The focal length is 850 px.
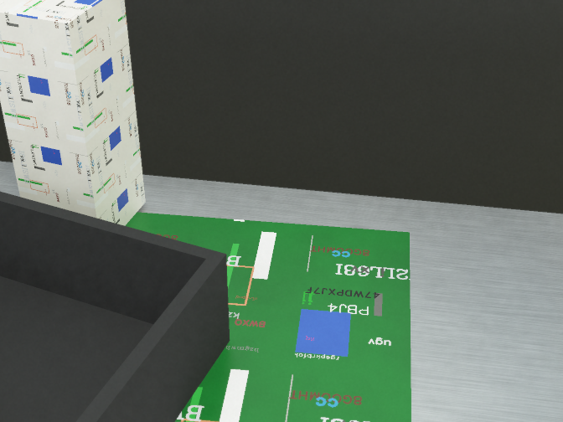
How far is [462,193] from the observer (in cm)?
110.3

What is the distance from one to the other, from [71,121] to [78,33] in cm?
6.5

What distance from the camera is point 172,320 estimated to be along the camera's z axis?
48.6 centimetres

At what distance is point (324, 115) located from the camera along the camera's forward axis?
1069mm

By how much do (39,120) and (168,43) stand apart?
1.528ft

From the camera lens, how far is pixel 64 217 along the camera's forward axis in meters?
0.567

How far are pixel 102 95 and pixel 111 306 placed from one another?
5.89 inches

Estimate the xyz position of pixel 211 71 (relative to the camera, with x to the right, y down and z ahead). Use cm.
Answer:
(-8.7, -17.3, 105.8)

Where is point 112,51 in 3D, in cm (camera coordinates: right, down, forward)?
(-12.0, -11.4, 60.8)

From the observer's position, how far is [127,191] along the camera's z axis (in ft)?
2.217

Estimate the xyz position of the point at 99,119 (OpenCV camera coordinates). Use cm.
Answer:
(-13.0, -6.6, 61.0)

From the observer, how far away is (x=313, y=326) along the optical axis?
592 mm

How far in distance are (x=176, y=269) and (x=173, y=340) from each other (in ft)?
0.223

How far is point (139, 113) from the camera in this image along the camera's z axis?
3.640ft

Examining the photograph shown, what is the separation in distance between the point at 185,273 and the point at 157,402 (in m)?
0.090

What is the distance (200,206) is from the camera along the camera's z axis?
71.1 centimetres

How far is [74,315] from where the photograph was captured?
1.951 ft

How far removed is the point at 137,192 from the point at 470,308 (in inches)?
10.95
